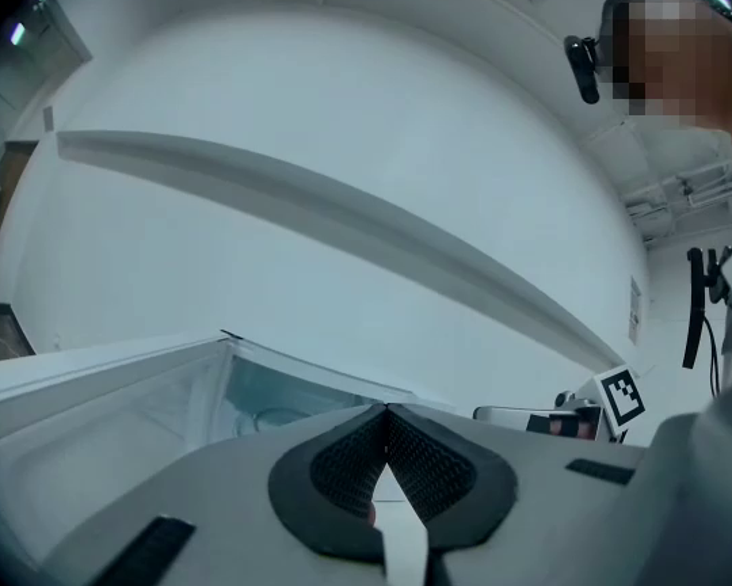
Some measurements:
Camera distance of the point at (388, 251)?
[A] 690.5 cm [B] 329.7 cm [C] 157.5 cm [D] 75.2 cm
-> [D] 75.2 cm
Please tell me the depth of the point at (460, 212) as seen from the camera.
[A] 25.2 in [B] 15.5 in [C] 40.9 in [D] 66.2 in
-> [A] 25.2 in
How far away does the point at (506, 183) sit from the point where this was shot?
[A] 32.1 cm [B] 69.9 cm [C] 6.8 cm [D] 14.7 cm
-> [B] 69.9 cm
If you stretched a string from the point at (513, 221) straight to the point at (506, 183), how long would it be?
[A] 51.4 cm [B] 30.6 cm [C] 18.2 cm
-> [C] 18.2 cm
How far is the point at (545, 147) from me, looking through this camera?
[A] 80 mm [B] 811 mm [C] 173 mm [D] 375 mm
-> [B] 811 mm
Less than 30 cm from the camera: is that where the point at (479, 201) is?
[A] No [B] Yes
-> [A] No
